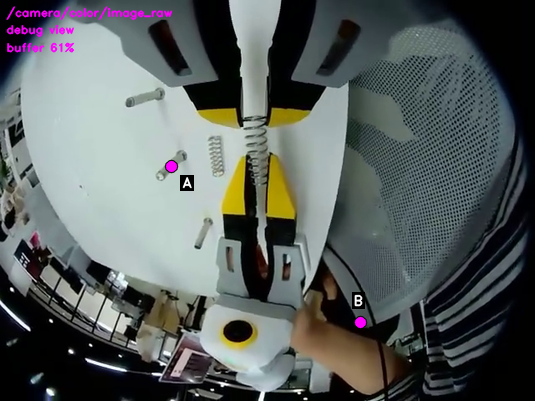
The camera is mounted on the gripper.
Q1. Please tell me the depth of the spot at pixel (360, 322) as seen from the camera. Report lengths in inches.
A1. 9 inches

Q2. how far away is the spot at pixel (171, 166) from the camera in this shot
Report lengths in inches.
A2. 8 inches

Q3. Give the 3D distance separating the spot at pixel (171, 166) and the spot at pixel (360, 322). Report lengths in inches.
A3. 15 inches

